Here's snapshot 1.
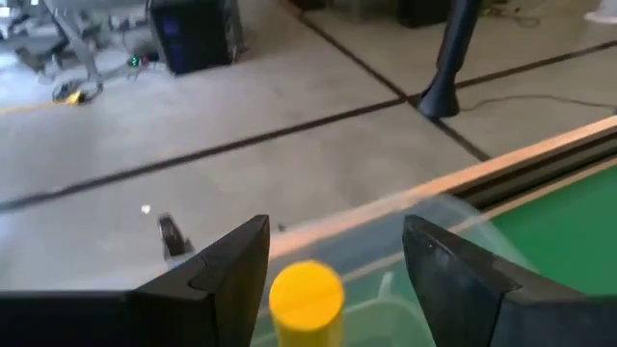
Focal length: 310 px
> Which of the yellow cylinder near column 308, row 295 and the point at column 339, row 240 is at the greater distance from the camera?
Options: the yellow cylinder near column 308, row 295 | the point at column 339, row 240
the point at column 339, row 240
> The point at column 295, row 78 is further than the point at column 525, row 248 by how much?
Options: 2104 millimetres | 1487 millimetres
2104 millimetres
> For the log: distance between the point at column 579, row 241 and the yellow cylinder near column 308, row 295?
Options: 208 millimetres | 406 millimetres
208 millimetres
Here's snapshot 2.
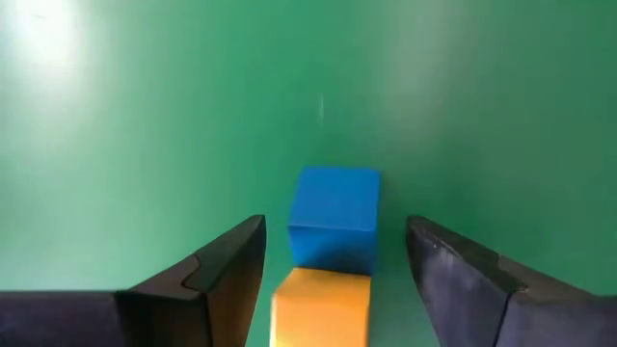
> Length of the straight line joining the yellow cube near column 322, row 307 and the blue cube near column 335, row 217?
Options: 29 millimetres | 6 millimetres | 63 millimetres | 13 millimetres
29 millimetres
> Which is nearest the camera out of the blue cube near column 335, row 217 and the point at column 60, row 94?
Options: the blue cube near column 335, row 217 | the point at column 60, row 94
the blue cube near column 335, row 217
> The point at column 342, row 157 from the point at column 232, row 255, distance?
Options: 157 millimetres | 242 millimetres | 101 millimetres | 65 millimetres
65 millimetres
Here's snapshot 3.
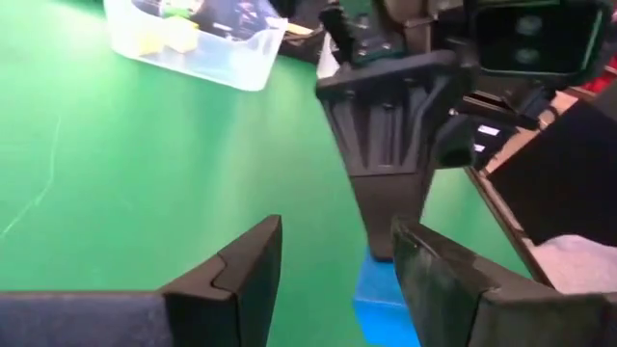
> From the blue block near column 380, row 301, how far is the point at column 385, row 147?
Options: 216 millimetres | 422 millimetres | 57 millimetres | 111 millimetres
57 millimetres
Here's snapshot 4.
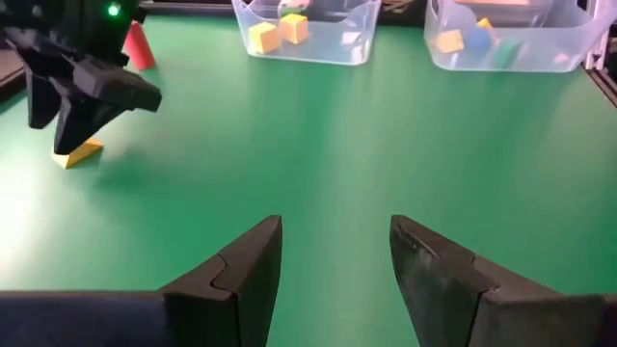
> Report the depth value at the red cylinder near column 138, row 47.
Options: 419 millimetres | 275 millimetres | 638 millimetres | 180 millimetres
419 millimetres
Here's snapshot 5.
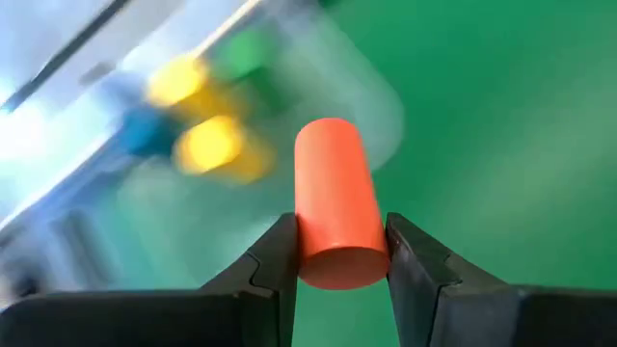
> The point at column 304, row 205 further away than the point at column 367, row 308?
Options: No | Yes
No
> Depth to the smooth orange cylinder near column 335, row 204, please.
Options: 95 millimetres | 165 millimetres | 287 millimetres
95 millimetres
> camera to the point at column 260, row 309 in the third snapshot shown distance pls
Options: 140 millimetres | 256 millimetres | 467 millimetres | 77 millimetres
77 millimetres
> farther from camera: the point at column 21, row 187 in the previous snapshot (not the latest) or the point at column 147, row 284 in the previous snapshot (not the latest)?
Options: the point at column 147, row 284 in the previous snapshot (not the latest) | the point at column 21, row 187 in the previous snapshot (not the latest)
the point at column 21, row 187 in the previous snapshot (not the latest)
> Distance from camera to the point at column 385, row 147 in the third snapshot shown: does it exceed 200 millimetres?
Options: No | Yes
No
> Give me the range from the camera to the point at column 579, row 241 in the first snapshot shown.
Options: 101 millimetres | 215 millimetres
215 millimetres
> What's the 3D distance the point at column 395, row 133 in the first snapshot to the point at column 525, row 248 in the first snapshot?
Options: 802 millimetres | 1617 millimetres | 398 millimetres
1617 millimetres
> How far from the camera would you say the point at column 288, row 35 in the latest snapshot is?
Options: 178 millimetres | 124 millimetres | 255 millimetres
255 millimetres
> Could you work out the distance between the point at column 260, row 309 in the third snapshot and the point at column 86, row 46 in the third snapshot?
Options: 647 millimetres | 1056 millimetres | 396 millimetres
396 millimetres
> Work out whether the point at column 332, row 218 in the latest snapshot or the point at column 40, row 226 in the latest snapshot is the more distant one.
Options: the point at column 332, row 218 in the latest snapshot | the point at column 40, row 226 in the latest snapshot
the point at column 40, row 226 in the latest snapshot
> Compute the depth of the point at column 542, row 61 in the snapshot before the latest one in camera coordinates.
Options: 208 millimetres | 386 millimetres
386 millimetres
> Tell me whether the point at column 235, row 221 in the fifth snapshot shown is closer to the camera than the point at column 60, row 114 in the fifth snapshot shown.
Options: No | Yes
Yes
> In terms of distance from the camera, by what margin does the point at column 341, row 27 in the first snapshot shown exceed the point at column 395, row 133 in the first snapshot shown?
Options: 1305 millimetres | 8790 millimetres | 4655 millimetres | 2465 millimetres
1305 millimetres
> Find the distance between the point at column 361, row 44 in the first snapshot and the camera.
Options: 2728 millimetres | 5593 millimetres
2728 millimetres
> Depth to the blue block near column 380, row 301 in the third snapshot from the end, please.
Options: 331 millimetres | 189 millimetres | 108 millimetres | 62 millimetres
108 millimetres
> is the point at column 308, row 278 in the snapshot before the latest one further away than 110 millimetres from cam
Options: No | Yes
Yes
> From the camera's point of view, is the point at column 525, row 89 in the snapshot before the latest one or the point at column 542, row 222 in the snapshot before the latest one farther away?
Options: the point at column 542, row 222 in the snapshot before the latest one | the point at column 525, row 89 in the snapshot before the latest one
the point at column 525, row 89 in the snapshot before the latest one
